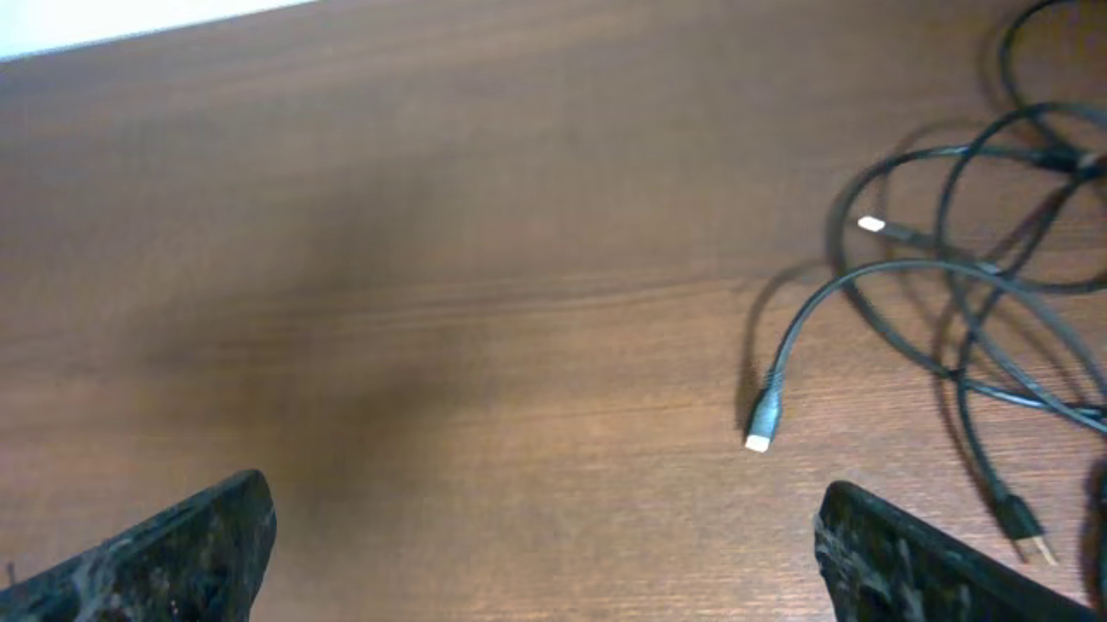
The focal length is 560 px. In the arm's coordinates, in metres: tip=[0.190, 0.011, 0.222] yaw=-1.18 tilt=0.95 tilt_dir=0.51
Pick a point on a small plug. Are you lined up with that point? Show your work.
Small plug: at (1021, 526)
Going straight down, the gripper lands at: (617, 587)
Offset right in the picture ≈ 0.199 m
Offset up in the picture ≈ 0.027 m
Picture right, in the arm's axes = (cos(yaw), sin(yaw)) = (cos(-1.18), sin(-1.18)) = (0.381, -0.925)
Picture up, in the arm's axes = (-sin(yaw), cos(yaw)) = (0.925, 0.381)
Move = offset right × picture right + offset up × picture up = 0.199 × (0.381, -0.925) + 0.027 × (0.925, 0.381) = (0.101, -0.174) m
Goal = tip + move = (0.190, 0.011) + (0.101, -0.174) = (0.291, -0.163) m
Distance to move = √(0.101² + (-0.174)²) = 0.201 m
Lined up (within 0.02 m)? 0.201 ≥ 0.02, so no
